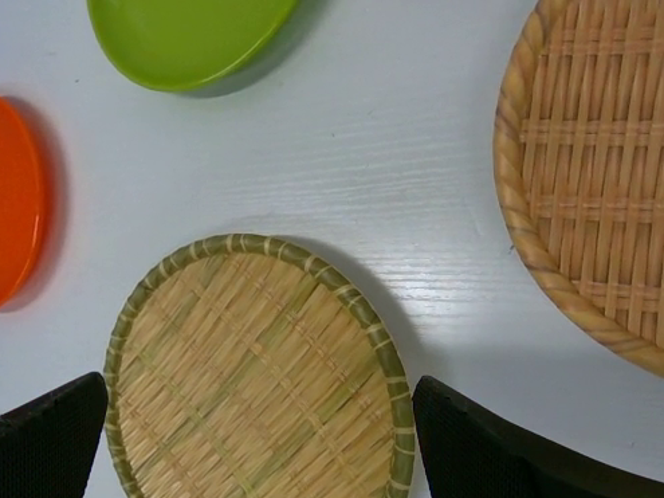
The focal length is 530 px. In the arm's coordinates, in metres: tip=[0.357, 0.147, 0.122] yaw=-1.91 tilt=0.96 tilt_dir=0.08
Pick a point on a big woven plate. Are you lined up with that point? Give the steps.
Big woven plate: at (262, 436)
Going straight down, the gripper lands at: (371, 359)
Offset right in the picture ≈ -0.061 m
Offset up in the picture ≈ -0.043 m
Picture right, in the arm's axes = (cos(yaw), sin(yaw)) = (cos(-1.91), sin(-1.91)) = (-0.333, -0.943)
Picture up, in the arm's axes = (-sin(yaw), cos(yaw)) = (0.943, -0.333)
Move = offset right × picture right + offset up × picture up = -0.061 × (-0.333, -0.943) + (-0.043) × (0.943, -0.333) = (-0.020, 0.072) m
Goal = tip + move = (0.357, 0.147) + (-0.020, 0.072) = (0.337, 0.219) m
Length of the move = √((-0.020)² + 0.072²) = 0.075 m
Lined up (within 0.02 m)? 0.075 ≥ 0.02, so no
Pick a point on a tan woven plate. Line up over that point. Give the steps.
Tan woven plate: at (596, 113)
Going straight down, the gripper lands at: (371, 359)
Offset right in the picture ≈ 0.082 m
Offset up in the picture ≈ 0.090 m
Picture right, in the arm's axes = (cos(yaw), sin(yaw)) = (cos(-1.91), sin(-1.91)) = (-0.333, -0.943)
Picture up, in the arm's axes = (-sin(yaw), cos(yaw)) = (0.943, -0.333)
Move = offset right × picture right + offset up × picture up = 0.082 × (-0.333, -0.943) + 0.090 × (0.943, -0.333) = (0.058, -0.107) m
Goal = tip + move = (0.357, 0.147) + (0.058, -0.107) = (0.415, 0.040) m
Length of the move = √(0.058² + (-0.107)²) = 0.122 m
Lined up to begin with (within 0.02 m)? 0.122 ≥ 0.02, so no
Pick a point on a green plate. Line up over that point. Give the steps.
Green plate: at (173, 46)
Going straight down, the gripper lands at: (371, 359)
Offset right in the picture ≈ -0.114 m
Offset up in the picture ≈ 0.162 m
Picture right, in the arm's axes = (cos(yaw), sin(yaw)) = (cos(-1.91), sin(-1.91)) = (-0.333, -0.943)
Picture up, in the arm's axes = (-sin(yaw), cos(yaw)) = (0.943, -0.333)
Move = offset right × picture right + offset up × picture up = -0.114 × (-0.333, -0.943) + 0.162 × (0.943, -0.333) = (0.191, 0.054) m
Goal = tip + move = (0.357, 0.147) + (0.191, 0.054) = (0.548, 0.201) m
Length of the move = √(0.191² + 0.054²) = 0.198 m
Lined up to begin with (within 0.02 m)? 0.198 ≥ 0.02, so no
